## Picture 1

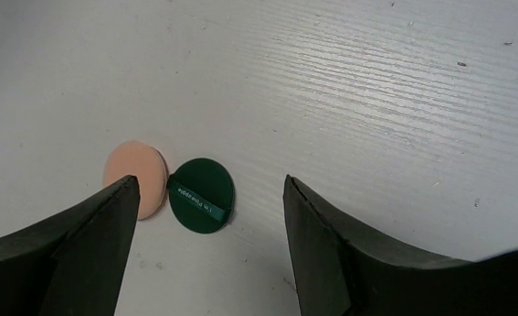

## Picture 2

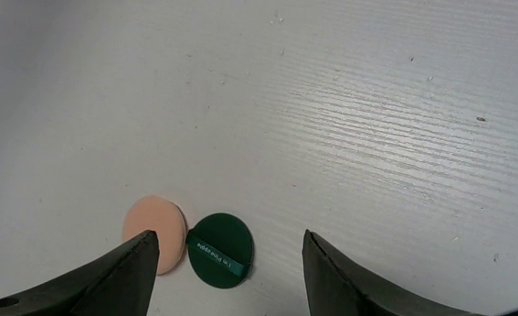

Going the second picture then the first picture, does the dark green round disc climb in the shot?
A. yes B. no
A. yes
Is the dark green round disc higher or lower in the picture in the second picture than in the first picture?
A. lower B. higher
A. lower
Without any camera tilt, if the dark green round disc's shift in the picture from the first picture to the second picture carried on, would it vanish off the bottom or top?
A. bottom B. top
A. bottom
